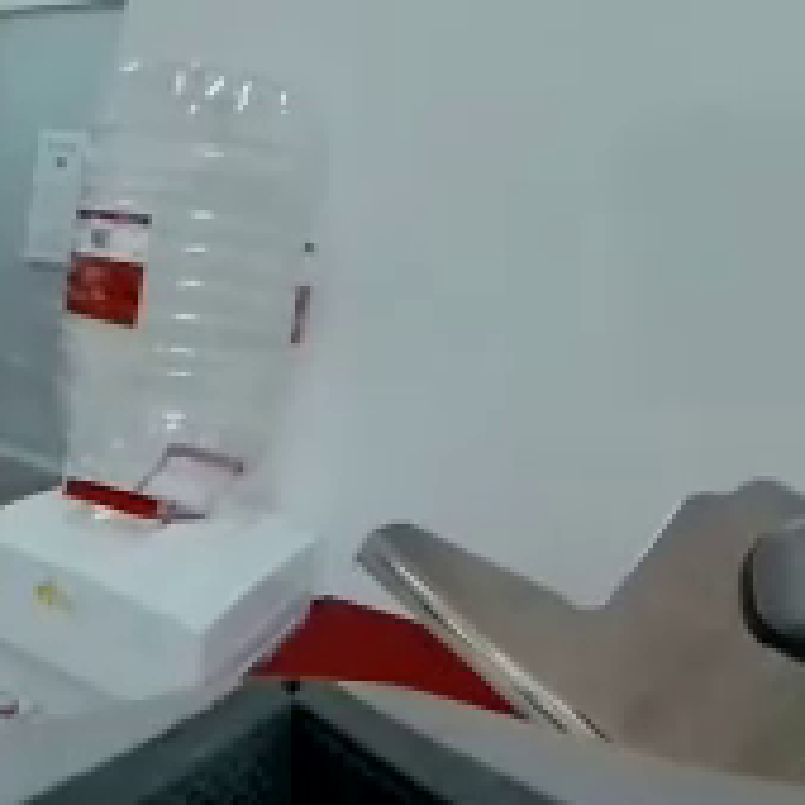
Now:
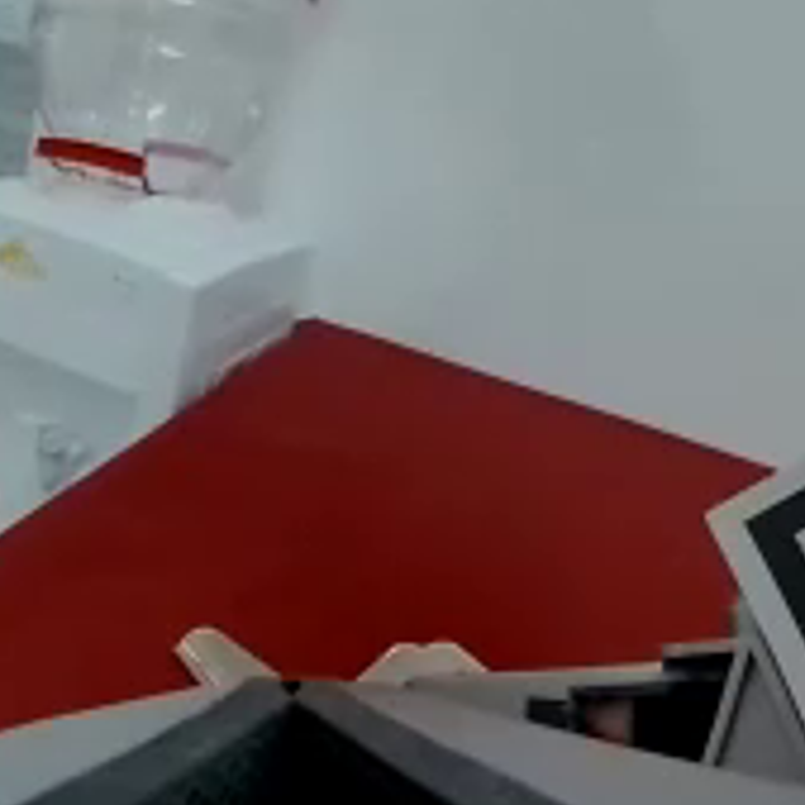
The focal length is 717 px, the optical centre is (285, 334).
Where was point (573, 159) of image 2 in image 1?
[552, 446]
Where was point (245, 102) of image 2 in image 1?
[251, 418]
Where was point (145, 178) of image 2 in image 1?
[160, 512]
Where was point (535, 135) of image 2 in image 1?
[514, 427]
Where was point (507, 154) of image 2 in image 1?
[490, 447]
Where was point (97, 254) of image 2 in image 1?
[119, 599]
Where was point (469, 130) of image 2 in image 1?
[453, 427]
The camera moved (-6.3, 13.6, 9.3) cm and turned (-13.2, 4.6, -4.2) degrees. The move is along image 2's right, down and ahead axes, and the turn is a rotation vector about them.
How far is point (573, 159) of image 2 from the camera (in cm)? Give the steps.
In image 1: (552, 446)
Lens distortion: too large to triangulate
Depth ≈ 66.5 cm
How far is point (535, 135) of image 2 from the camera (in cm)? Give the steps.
In image 1: (514, 427)
Lens distortion: too large to triangulate
Depth ≈ 67.2 cm
